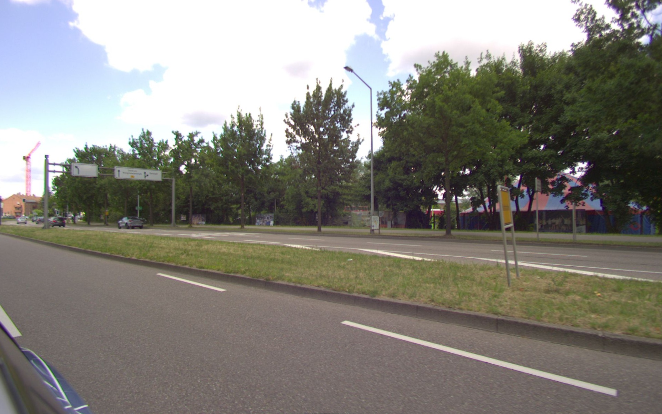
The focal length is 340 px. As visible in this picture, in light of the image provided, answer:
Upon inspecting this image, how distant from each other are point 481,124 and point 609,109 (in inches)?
188

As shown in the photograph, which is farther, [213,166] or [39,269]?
[213,166]

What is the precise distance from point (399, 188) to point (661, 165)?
16873 millimetres

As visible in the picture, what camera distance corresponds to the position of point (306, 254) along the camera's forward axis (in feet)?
30.9

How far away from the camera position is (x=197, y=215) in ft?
179

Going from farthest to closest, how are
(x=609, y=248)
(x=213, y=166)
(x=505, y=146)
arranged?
(x=213, y=166)
(x=505, y=146)
(x=609, y=248)

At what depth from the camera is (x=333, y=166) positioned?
25484mm

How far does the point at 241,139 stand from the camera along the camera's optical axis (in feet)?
108

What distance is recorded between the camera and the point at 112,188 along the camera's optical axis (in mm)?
50515

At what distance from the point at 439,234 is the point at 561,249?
6562 mm

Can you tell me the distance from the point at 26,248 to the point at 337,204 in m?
31.0

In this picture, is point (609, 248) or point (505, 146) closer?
point (609, 248)

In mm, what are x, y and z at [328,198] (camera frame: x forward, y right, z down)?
(40737, 305, -814)

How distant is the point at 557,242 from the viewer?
14629mm

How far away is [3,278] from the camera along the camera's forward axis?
7.62m

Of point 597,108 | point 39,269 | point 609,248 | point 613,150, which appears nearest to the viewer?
point 39,269

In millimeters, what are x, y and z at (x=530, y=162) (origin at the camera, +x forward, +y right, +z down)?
(23453, 13943, -2893)

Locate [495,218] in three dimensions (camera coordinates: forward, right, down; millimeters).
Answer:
(29655, 14610, 1096)

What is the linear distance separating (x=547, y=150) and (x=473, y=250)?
1523 centimetres

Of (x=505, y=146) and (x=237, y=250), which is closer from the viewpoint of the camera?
(x=237, y=250)

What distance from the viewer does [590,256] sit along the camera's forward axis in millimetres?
10299

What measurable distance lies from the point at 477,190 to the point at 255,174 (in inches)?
784

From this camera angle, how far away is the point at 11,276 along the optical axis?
7859 millimetres
